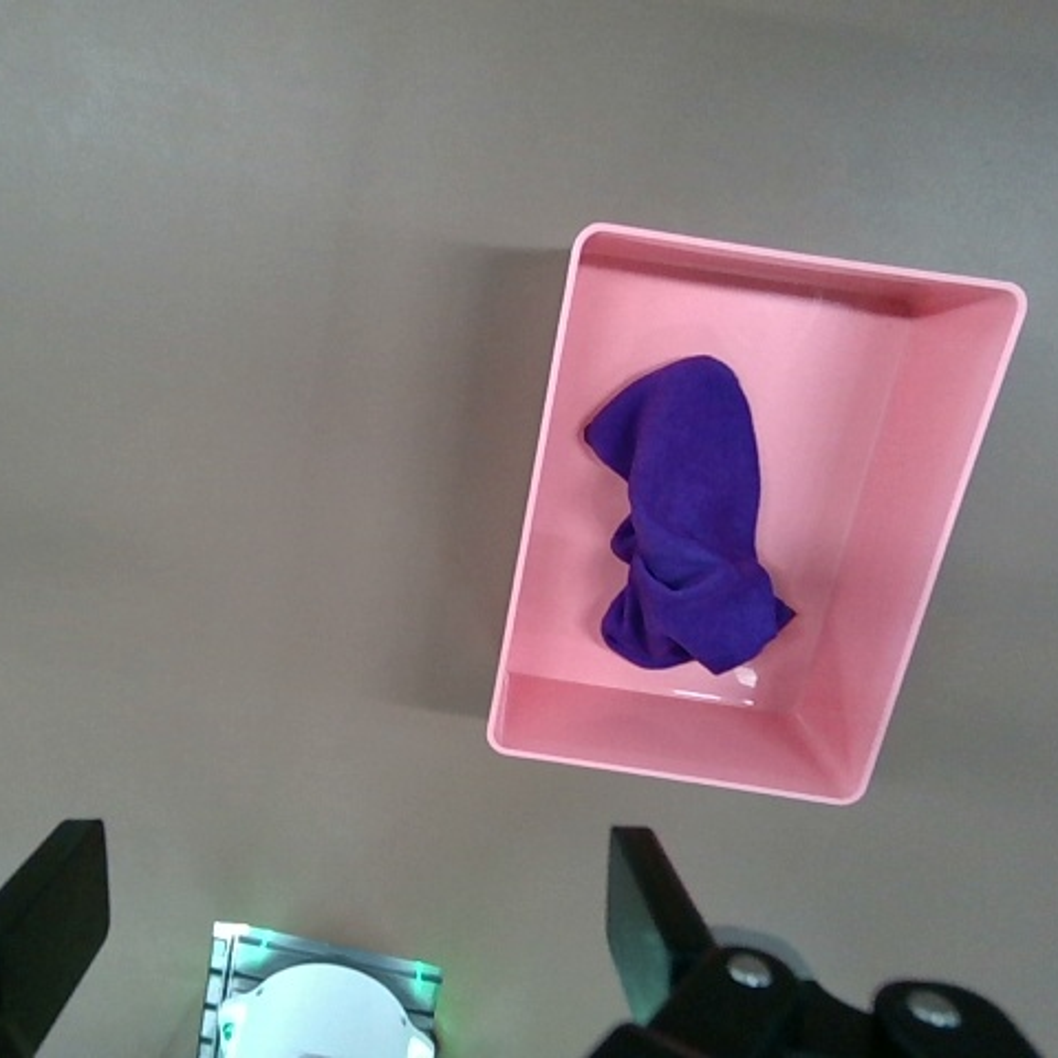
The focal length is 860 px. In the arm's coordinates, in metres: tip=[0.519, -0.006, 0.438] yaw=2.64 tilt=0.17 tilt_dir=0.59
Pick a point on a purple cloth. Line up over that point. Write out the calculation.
Purple cloth: pixel (697, 600)
Spot straight below the gripper: (449, 452)
Offset right in the picture ≈ 0.160 m
Offset up in the picture ≈ -0.086 m
Picture right, in the arm's axes = (cos(yaw), sin(yaw)) = (cos(2.64), sin(2.64)) = (-0.877, 0.481)
Picture up, in the arm's axes = (-sin(yaw), cos(yaw)) = (-0.481, -0.877)
Move = offset right × picture right + offset up × picture up = 0.160 × (-0.877, 0.481) + (-0.086) × (-0.481, -0.877) = (-0.099, 0.152) m
New position = tip + move = (0.519, -0.006) + (-0.099, 0.152) = (0.420, 0.146) m
Length of the move = √((-0.099)² + 0.152²) = 0.181 m
Already lined up (within 0.02 m)? 0.181 ≥ 0.02, so no
